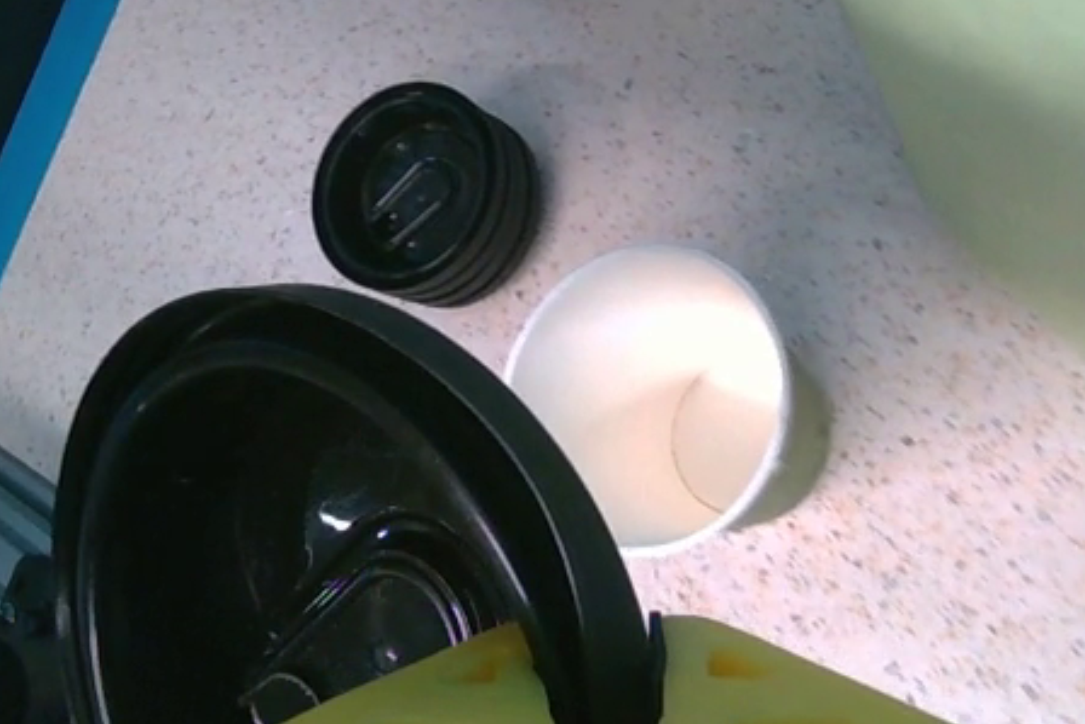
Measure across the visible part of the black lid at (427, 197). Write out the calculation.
Real size ≈ 9.7 cm
Opposite edges: (327, 147), (526, 247)
Size in the image = sqrt((526 - 327)^2 + (247 - 147)^2) = 223 px
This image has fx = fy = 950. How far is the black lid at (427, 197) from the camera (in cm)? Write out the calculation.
Distance from the camera = focal length * real size / size in the image = 950 * 9.7 / 223 = 41.3 cm
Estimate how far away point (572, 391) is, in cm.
30.9
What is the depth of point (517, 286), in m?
0.425
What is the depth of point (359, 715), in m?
0.071
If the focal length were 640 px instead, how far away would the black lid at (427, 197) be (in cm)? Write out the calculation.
Distance from the camera = focal length * real size / size in the image = 640 * 9.7 / 223 = 27.8 cm
